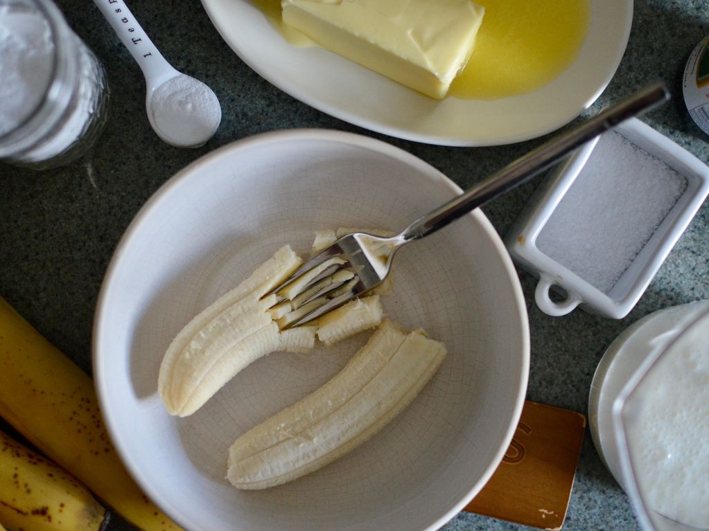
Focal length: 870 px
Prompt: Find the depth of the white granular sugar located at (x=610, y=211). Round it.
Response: 37 centimeters

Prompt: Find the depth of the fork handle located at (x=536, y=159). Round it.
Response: 31 centimeters

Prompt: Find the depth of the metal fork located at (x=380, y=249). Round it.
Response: 36 centimeters

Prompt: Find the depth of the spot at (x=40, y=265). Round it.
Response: 38 centimeters

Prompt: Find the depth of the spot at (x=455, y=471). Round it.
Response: 36 centimeters

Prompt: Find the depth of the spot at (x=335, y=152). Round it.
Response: 35 centimeters

